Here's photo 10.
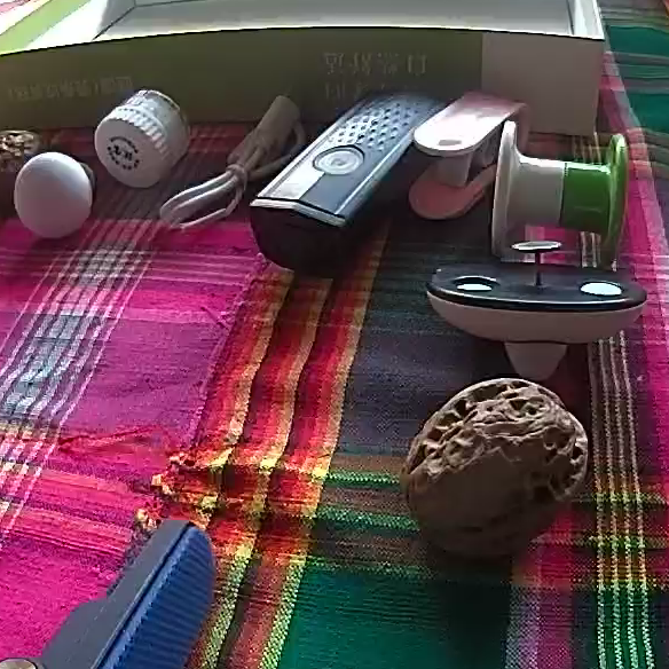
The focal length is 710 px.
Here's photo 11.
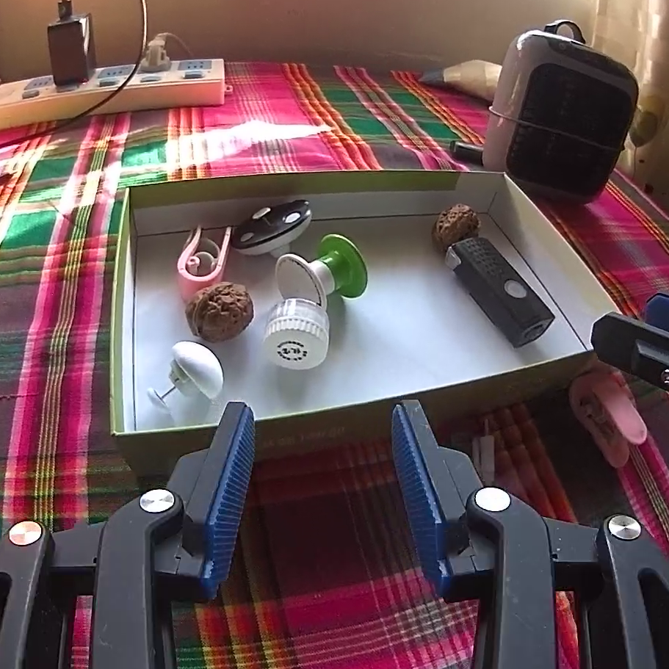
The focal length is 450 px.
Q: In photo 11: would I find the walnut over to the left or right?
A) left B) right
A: A) left
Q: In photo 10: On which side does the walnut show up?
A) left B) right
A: B) right
